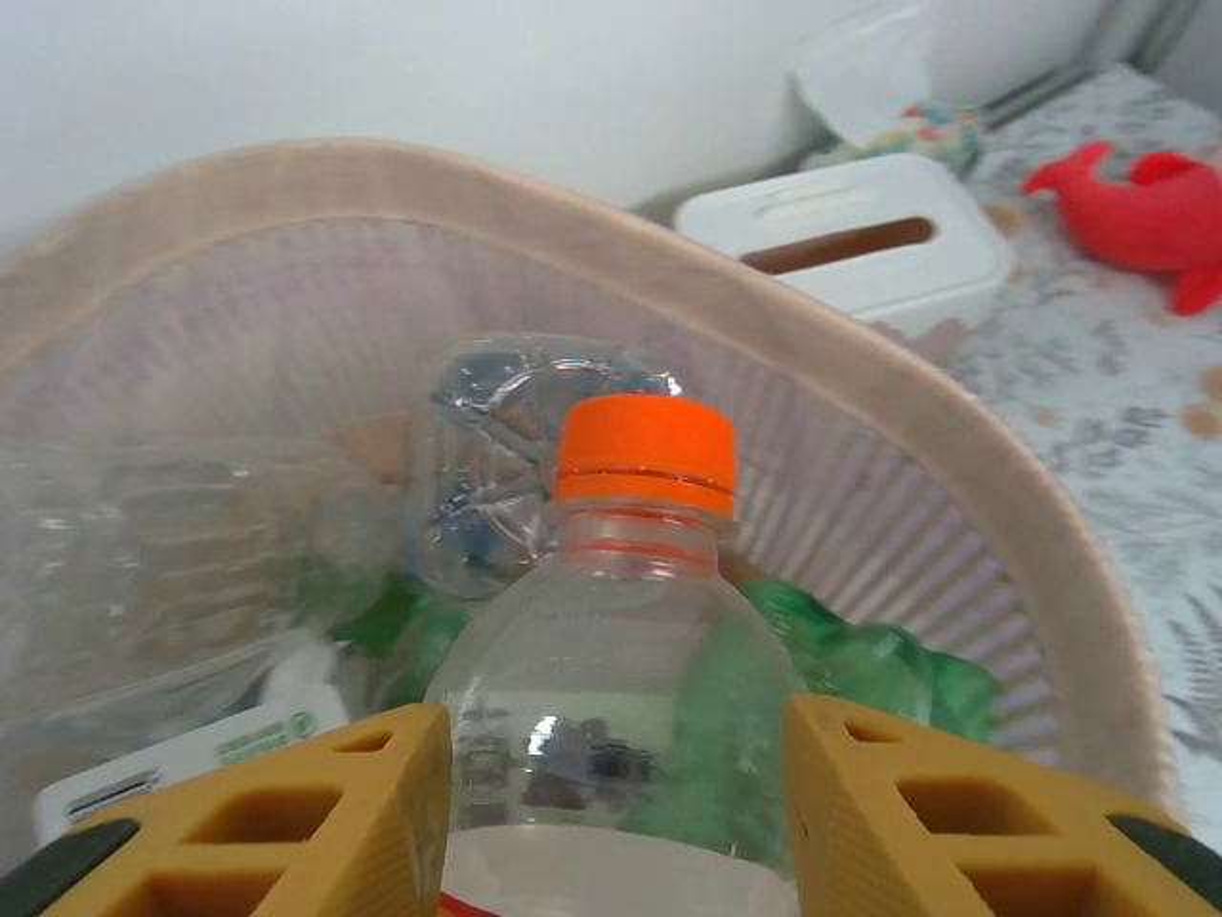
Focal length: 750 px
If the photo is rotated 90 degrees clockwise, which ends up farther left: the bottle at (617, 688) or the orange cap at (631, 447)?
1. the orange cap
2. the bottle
2
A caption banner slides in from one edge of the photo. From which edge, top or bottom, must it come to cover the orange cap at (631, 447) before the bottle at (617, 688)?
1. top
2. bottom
1
